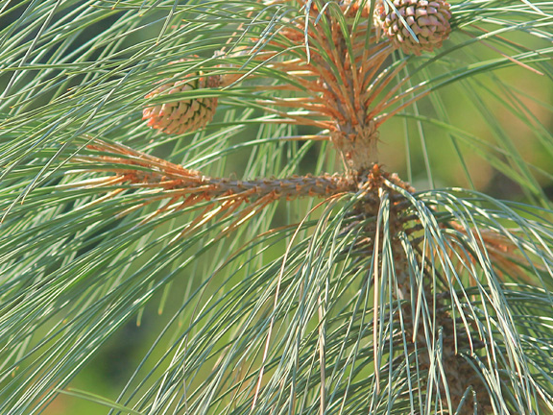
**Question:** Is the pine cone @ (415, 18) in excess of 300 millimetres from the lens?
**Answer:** yep

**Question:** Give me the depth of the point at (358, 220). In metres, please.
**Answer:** 0.506 metres

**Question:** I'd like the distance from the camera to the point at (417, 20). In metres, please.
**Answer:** 0.475 metres

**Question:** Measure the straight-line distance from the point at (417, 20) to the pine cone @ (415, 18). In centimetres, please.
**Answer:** 0.1 centimetres

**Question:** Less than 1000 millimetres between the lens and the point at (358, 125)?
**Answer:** yep

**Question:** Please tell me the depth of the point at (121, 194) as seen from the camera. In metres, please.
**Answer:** 0.523 metres

